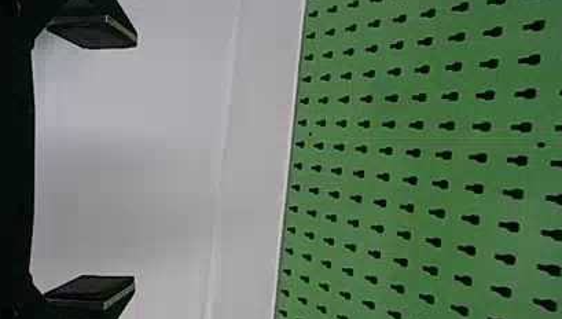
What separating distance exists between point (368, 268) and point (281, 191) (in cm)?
24.8

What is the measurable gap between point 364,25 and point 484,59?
0.232m

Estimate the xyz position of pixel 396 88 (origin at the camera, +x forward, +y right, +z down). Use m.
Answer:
(0.556, 0.217, -0.133)

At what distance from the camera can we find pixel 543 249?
41.5 cm

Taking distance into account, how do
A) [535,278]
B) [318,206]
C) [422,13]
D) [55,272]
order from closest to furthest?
1. [55,272]
2. [535,278]
3. [422,13]
4. [318,206]

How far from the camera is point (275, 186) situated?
0.670 metres

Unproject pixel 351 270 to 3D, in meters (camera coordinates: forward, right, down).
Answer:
(0.599, 0.143, 0.225)

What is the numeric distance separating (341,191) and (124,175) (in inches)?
15.81

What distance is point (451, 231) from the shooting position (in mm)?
488

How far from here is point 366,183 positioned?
1.916 ft

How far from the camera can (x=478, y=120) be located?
1.546ft

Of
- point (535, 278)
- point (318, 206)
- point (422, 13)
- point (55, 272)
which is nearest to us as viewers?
point (55, 272)

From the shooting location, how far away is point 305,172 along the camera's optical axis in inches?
26.47

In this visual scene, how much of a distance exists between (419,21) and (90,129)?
561 millimetres

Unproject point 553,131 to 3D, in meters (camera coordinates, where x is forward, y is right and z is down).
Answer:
(0.415, 0.387, -0.040)

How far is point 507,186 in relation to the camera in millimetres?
444

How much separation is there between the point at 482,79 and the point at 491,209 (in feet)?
0.683

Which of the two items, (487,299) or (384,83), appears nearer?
(487,299)

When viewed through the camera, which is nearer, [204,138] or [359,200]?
[204,138]

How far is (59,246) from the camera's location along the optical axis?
362mm

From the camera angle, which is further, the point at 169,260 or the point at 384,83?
the point at 384,83

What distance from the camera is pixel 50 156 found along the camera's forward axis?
1.135 feet

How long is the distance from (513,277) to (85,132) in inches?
24.88
